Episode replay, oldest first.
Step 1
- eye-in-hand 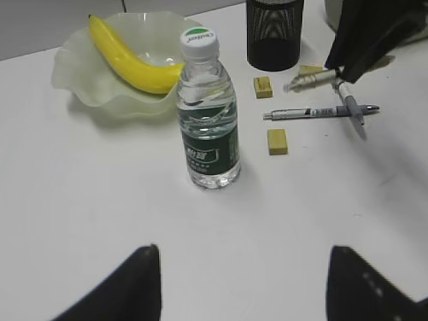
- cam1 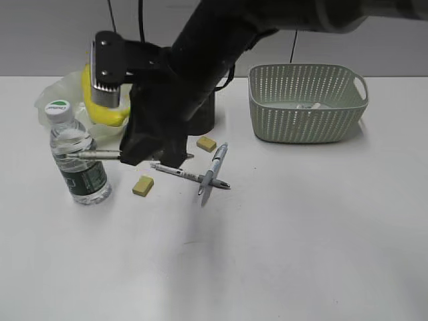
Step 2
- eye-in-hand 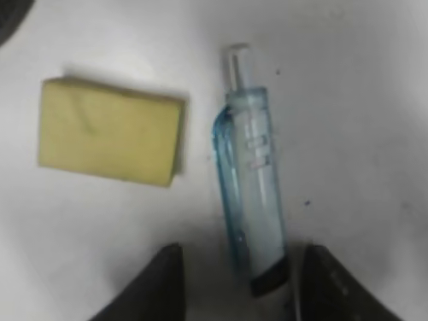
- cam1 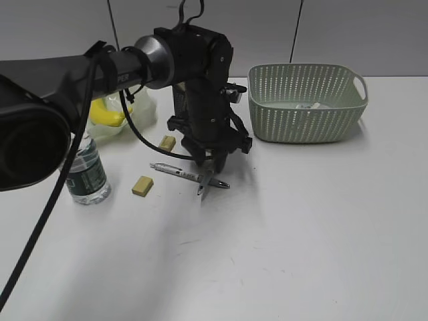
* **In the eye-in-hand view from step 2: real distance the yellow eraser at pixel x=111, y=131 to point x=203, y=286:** 5.5 cm
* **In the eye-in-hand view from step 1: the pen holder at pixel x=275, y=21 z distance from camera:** 54.3 cm
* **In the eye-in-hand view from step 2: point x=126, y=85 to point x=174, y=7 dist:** 2.3 cm
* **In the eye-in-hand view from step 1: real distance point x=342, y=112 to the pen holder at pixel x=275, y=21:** 14.6 cm
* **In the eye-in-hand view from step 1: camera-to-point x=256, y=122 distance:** 52.5 cm
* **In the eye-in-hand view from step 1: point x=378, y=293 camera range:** 8.8 cm
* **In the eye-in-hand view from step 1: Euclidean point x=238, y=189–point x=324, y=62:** 26.6 cm
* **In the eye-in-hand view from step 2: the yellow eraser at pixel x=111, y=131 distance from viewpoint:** 10.4 cm
